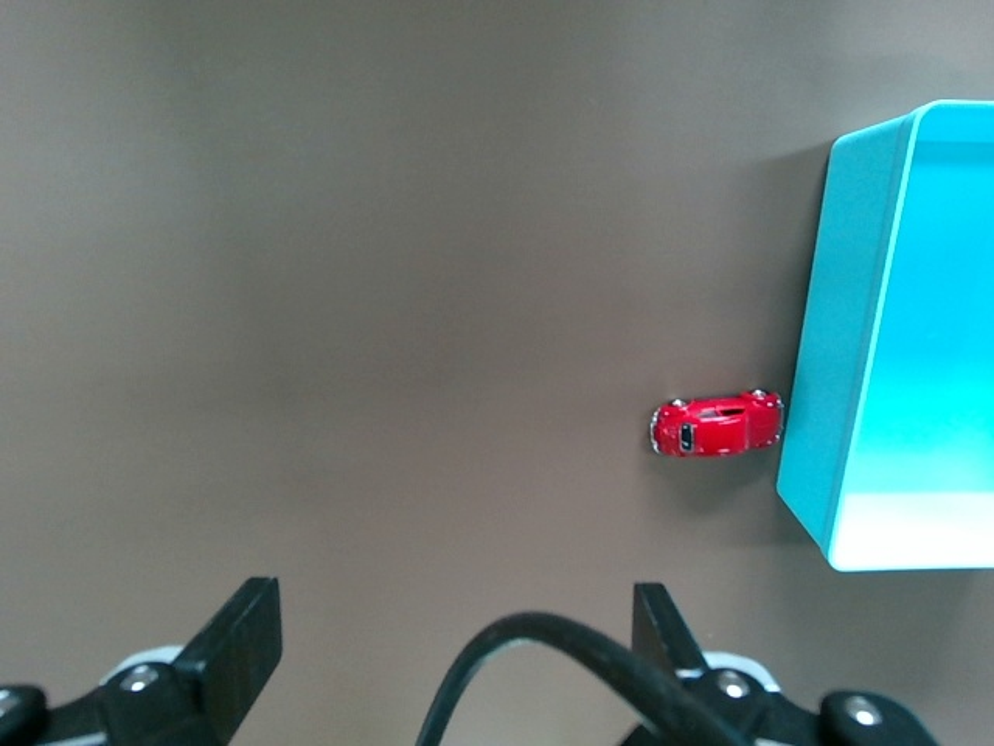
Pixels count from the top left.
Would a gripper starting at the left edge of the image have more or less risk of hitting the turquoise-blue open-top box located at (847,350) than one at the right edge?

less

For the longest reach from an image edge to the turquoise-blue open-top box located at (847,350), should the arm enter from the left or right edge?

left

